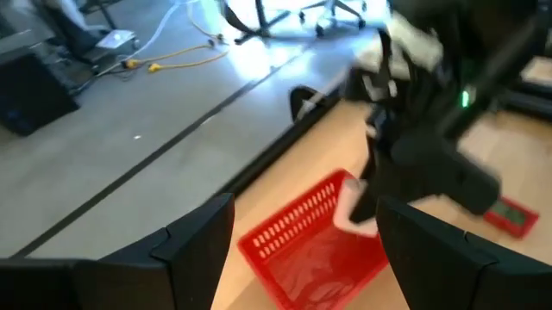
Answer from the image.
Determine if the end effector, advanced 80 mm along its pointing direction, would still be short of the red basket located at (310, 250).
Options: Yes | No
Yes
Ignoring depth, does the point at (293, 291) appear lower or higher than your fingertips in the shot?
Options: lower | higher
lower
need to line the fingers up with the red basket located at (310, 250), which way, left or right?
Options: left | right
right
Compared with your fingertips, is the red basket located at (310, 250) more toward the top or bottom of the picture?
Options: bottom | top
bottom
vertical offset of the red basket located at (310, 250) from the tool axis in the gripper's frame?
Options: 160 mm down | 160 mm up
160 mm down
